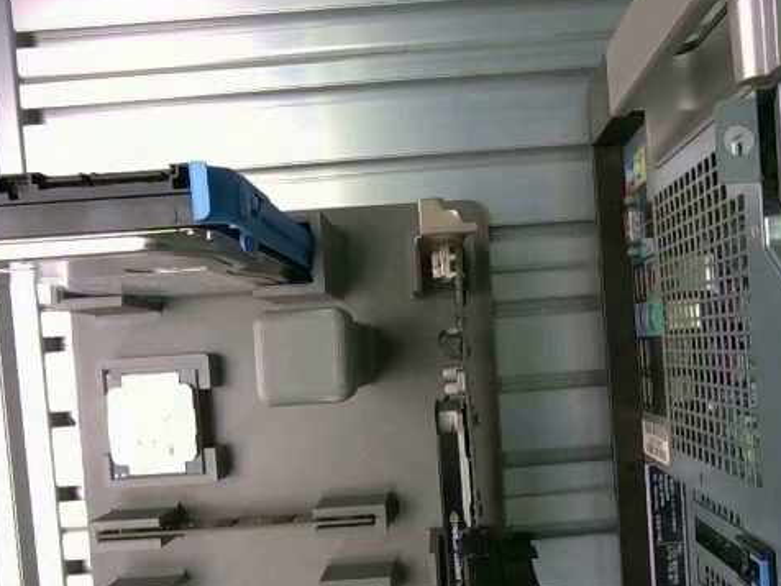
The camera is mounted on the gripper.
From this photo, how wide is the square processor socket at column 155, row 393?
I'd estimate 4.7 cm.
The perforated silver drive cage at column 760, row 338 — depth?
The depth is 19.3 cm.
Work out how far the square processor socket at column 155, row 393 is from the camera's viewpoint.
Looks like 31.8 cm.
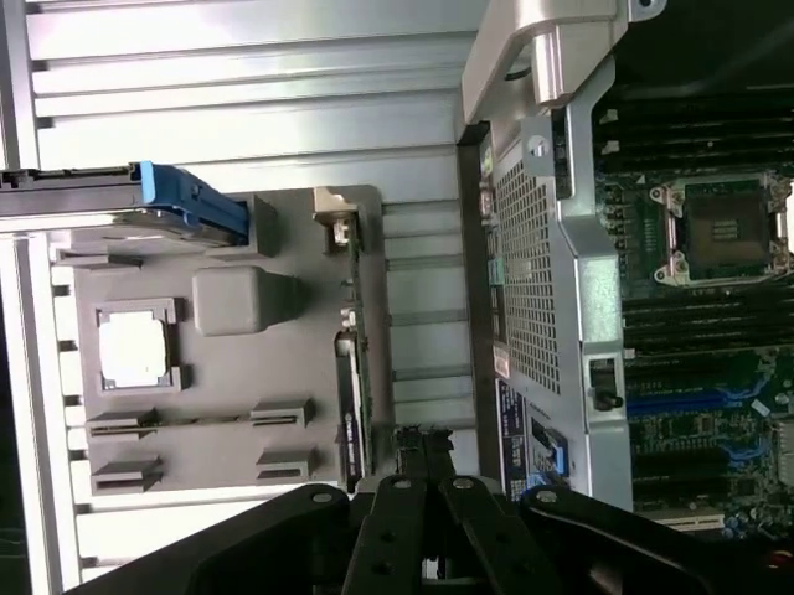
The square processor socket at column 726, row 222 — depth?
The depth is 33.0 cm.
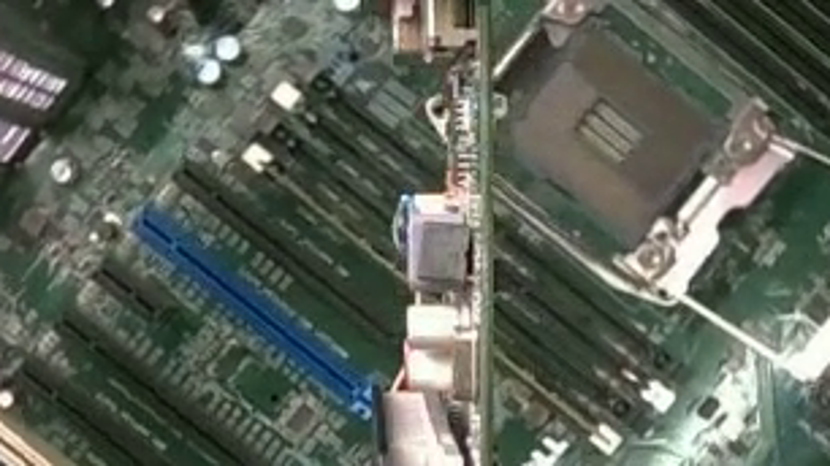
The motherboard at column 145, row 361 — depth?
The depth is 34.3 cm.
